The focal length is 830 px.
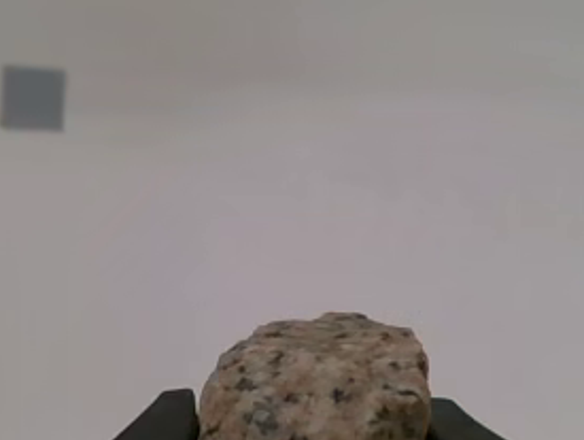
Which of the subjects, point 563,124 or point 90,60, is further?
point 563,124

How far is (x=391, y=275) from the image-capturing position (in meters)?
0.338

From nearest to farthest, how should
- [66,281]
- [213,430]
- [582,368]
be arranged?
[213,430]
[66,281]
[582,368]

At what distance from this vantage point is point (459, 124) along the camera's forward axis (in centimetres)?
35.7

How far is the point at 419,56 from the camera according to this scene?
35.8 cm

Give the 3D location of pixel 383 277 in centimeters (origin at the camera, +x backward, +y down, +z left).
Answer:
(-33.7, 2.4, -3.6)

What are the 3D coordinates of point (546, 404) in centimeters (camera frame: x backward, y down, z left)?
(-34.4, 7.7, -10.5)

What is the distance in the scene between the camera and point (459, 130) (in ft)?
1.171

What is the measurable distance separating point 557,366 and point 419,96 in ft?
0.414

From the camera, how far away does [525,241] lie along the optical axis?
35.5 cm

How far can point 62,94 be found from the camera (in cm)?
31.8

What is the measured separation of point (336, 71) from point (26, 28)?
12.5 centimetres

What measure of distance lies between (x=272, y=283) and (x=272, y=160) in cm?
5.0

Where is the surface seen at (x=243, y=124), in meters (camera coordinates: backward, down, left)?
(-0.334, -0.038, 0.020)

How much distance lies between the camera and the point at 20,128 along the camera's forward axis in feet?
1.022

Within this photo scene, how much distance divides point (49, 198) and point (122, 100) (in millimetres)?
48

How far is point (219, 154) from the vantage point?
32.9 cm

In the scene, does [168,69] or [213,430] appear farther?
[168,69]

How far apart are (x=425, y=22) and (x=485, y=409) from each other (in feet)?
0.537

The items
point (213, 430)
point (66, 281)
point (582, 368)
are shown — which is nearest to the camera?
point (213, 430)

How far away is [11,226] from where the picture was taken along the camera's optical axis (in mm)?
304

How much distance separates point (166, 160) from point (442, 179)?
0.377ft
